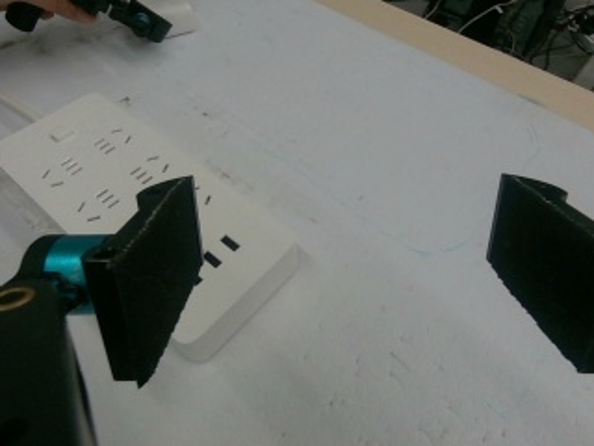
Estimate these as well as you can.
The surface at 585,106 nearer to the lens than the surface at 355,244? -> nope
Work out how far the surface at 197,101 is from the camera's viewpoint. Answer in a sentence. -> The distance from the camera to the surface at 197,101 is 35.3 cm.
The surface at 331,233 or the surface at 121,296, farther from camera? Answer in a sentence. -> When the surface at 331,233 and the surface at 121,296 are compared by camera distance, the farther is the surface at 331,233.
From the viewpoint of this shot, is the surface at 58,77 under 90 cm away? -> yep
